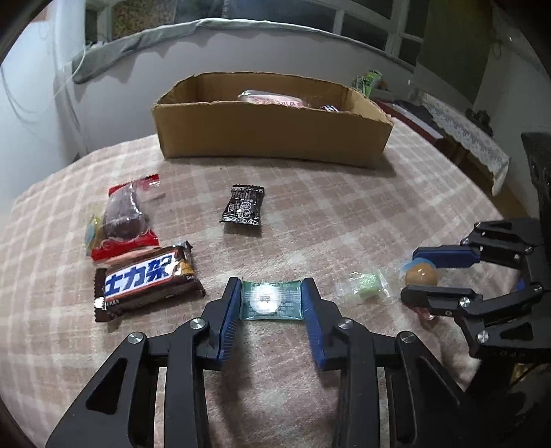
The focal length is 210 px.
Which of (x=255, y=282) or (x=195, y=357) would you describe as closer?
(x=195, y=357)

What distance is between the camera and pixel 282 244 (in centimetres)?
15.2

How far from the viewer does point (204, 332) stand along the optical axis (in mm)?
74

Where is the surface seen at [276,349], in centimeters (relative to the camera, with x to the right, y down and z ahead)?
(0.3, 6.7, 10.5)

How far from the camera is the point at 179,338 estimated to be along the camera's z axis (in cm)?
6.7

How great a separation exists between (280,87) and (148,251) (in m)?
0.311

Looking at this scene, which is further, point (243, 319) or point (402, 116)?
point (402, 116)

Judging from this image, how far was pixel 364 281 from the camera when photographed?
13.5 cm

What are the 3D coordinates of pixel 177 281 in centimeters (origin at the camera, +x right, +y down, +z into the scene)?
(-5.3, 2.9, 10.9)

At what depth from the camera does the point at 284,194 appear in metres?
0.186

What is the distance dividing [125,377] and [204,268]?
94 mm

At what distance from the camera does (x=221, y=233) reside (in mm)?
154

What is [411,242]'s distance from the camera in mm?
162

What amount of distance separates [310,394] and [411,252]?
13.8 centimetres

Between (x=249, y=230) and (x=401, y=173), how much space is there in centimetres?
21.7

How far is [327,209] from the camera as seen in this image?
180 millimetres

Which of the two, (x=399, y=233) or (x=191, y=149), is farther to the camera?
(x=191, y=149)

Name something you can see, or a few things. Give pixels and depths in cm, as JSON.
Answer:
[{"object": "red-wrapped snack", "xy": [122, 217], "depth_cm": 11.9}, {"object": "small pale green wrapped candy", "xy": [365, 284], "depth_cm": 13.2}, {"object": "plaid tablecloth", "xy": [310, 214], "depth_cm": 17.4}, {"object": "green mint candy packet", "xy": [271, 300], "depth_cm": 12.2}, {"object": "cardboard box", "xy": [272, 134], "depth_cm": 19.2}, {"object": "black wrapped candy", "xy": [243, 210], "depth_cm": 15.8}]
